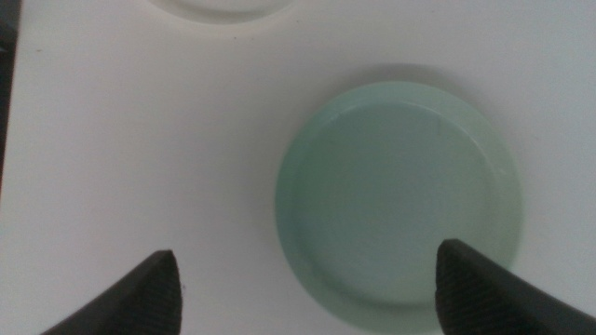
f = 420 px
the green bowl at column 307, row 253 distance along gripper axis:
7 inches
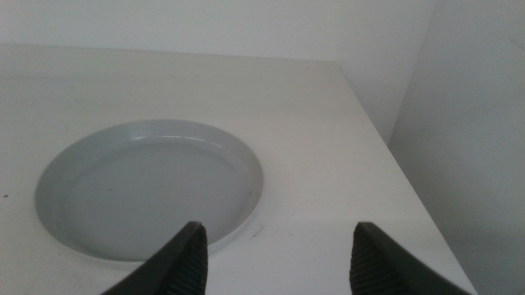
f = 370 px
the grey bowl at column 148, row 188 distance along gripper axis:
8 inches
